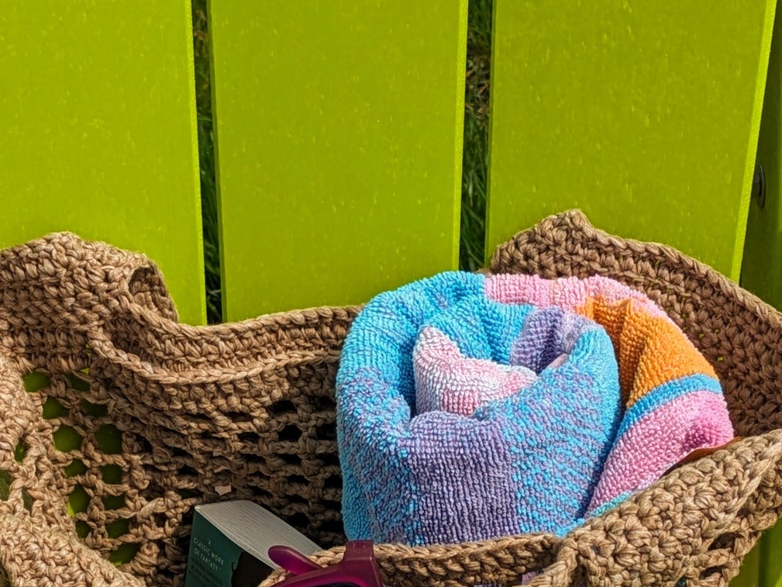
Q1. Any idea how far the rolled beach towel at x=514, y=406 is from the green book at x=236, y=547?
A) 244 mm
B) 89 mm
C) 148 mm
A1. C)

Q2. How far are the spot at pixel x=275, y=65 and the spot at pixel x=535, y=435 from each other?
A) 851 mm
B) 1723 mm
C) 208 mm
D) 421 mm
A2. C)

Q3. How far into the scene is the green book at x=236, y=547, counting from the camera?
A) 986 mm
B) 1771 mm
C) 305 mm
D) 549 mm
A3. A)

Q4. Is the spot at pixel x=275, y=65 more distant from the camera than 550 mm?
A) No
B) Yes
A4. B)

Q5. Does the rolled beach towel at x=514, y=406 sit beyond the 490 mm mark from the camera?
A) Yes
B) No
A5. A)

